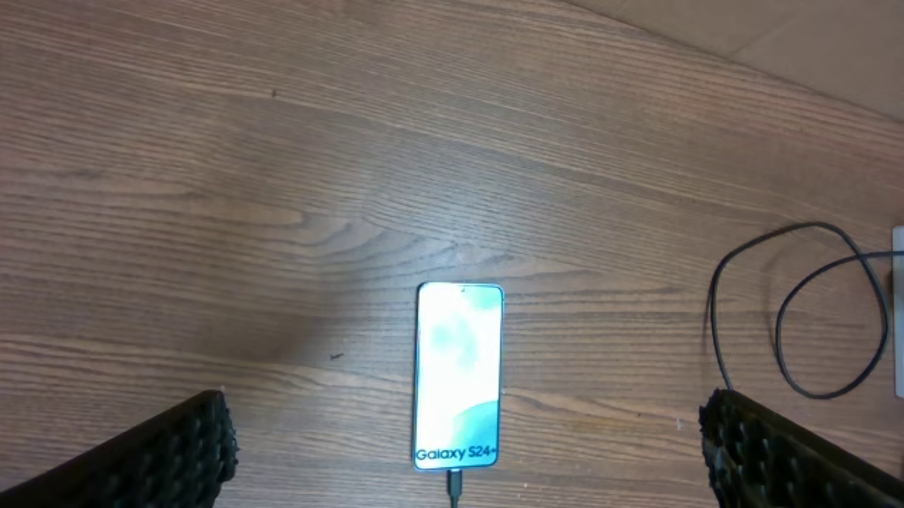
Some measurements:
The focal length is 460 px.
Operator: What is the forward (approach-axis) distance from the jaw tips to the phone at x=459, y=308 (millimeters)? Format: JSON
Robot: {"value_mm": 261}
